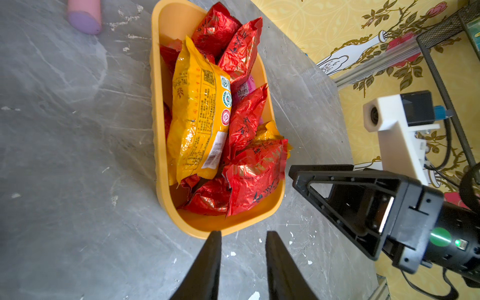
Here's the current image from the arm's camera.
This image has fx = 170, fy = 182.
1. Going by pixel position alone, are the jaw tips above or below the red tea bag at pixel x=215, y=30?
below
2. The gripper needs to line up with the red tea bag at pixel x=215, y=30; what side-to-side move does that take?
3.0 cm to the left
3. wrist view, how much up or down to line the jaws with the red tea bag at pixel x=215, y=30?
11.2 cm up
